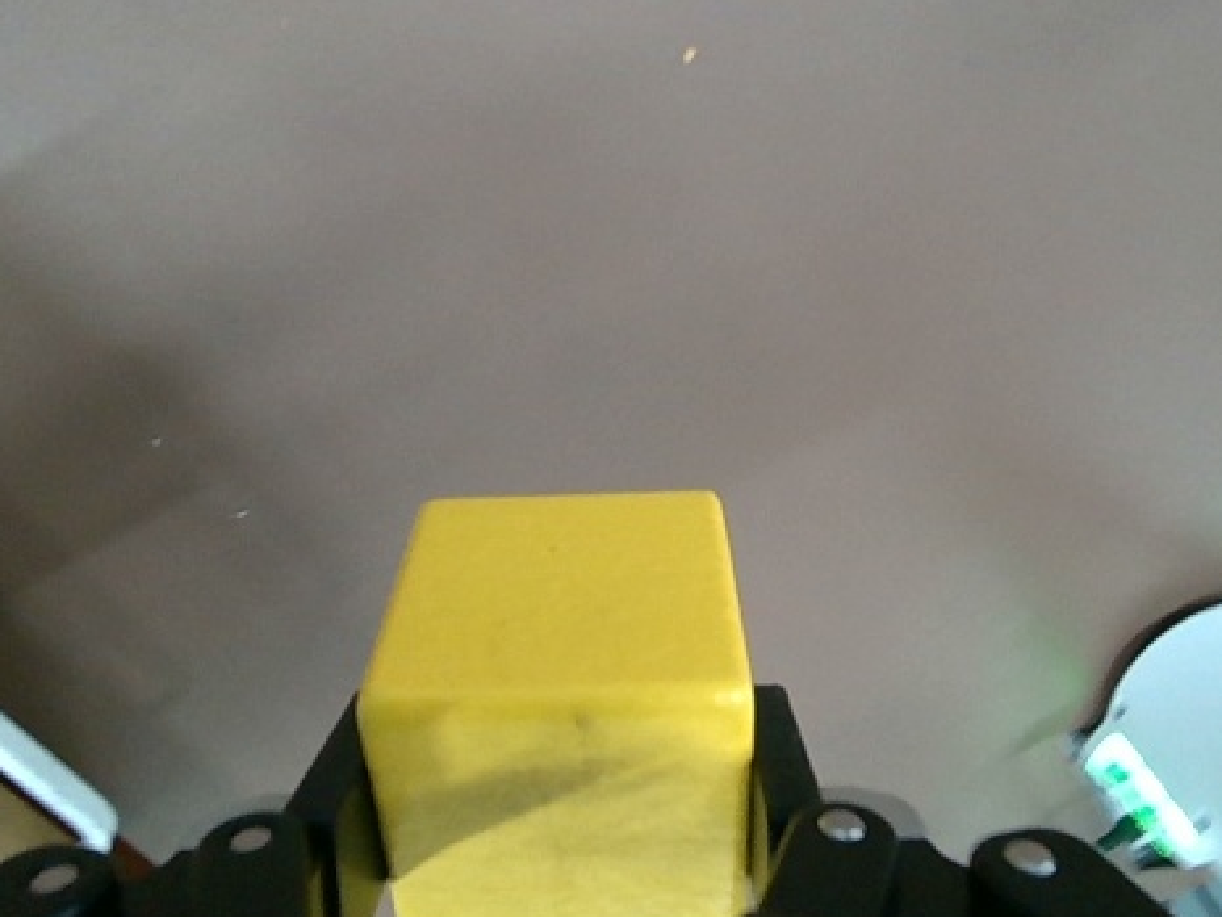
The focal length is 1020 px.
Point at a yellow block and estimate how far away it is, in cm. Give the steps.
Pixel: (558, 689)
Endpoints: (364, 733), (753, 720)
Apparent span = √((753 − 364)² + (733 − 720)²) = 389 px
Physical span ≈ 4.9 cm
Distance from the camera = focal length × physical span ÷ apparent span = 1020 × 4.9 ÷ 389 = 12.8 cm
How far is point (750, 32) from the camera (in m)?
0.45
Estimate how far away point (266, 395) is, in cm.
49.1
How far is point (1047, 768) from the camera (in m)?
0.67
